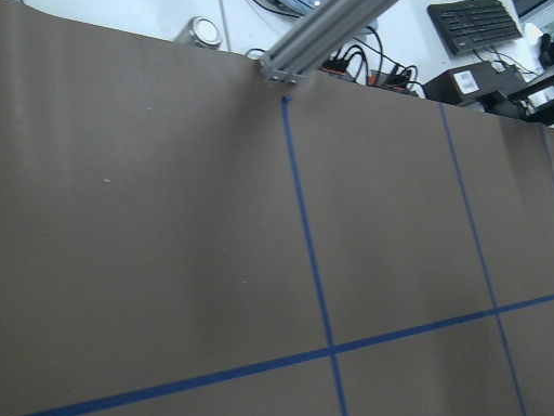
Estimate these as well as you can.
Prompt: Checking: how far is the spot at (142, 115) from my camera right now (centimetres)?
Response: Roughly 55.4 centimetres.

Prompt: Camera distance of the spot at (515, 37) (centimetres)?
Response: Approximately 137.5 centimetres.

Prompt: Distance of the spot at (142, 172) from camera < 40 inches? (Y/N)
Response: Y

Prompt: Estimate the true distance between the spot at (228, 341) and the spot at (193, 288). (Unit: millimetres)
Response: I get 67 millimetres.

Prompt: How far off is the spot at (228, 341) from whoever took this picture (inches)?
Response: Roughly 20.5 inches.

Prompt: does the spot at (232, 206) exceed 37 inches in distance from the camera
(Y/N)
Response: N

